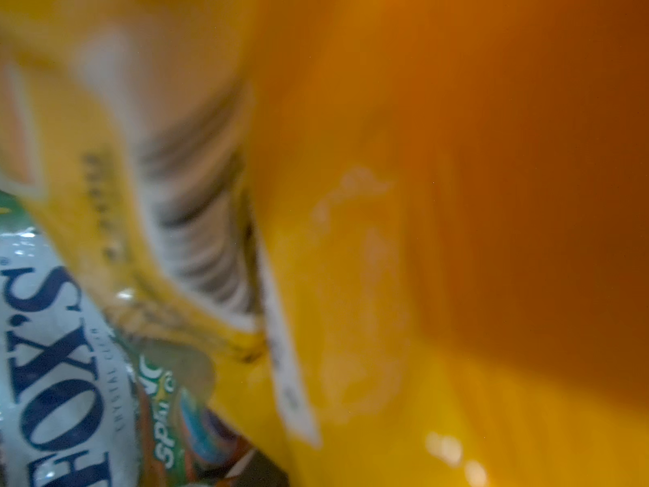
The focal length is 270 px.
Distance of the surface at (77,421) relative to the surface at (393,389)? about 10.4 centimeters
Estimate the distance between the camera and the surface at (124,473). about 10.3 centimeters
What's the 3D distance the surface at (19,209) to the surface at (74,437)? about 7.1 centimeters
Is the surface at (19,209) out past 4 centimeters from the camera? yep
